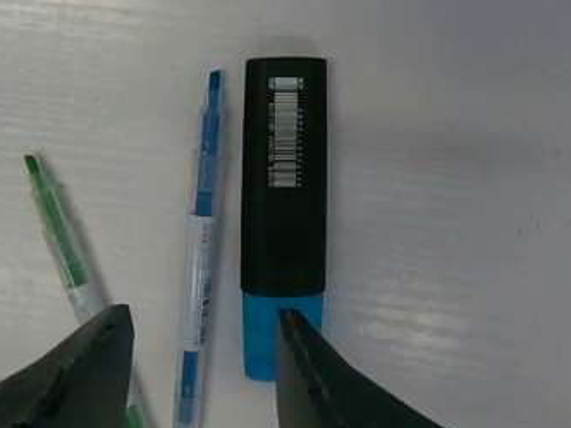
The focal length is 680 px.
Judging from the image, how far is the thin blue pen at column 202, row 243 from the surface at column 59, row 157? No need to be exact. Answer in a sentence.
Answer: The surface at column 59, row 157 lies at a distance from the thin blue pen at column 202, row 243 of about 5 centimetres.
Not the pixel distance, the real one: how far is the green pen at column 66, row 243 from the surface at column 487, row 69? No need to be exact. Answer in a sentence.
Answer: The surface at column 487, row 69 lies at a distance from the green pen at column 66, row 243 of about 14 centimetres.
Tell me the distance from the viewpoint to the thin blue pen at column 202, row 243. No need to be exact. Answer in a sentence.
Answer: From the viewpoint of this photo, the thin blue pen at column 202, row 243 is 22 centimetres away.
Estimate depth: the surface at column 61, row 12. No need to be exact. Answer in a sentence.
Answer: Relative to the camera, the surface at column 61, row 12 sits at a depth of 20 centimetres.
